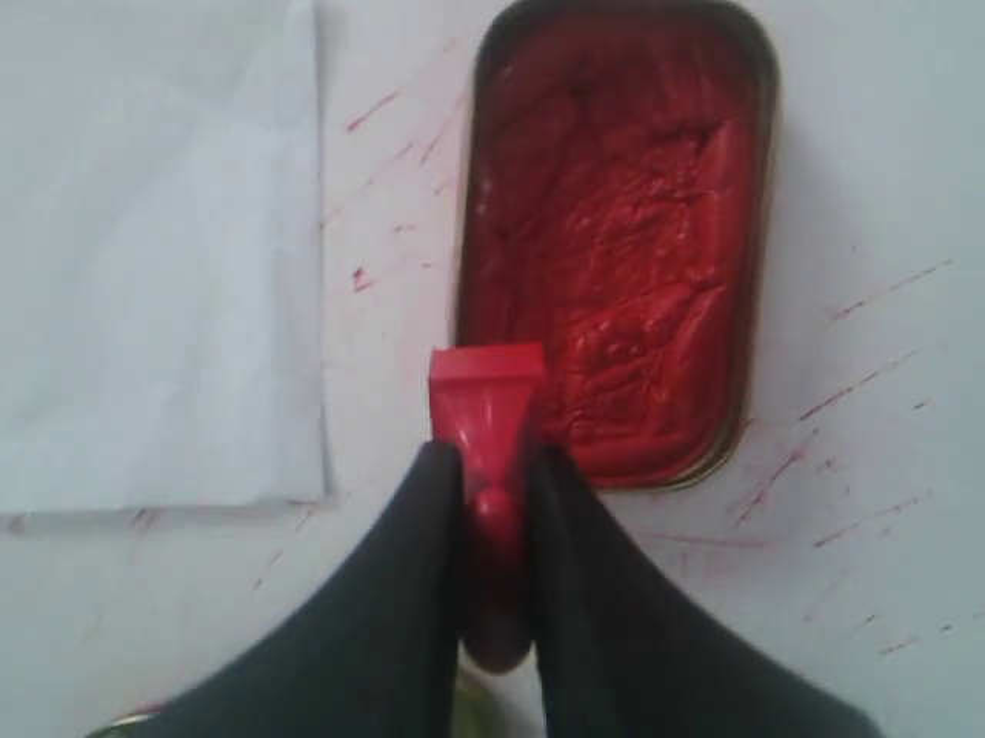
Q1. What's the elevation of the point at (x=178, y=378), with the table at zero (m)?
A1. 0.000

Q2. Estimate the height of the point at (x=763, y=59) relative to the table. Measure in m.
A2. 0.016

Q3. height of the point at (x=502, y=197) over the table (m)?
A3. 0.016

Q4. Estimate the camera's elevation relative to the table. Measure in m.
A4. 0.221

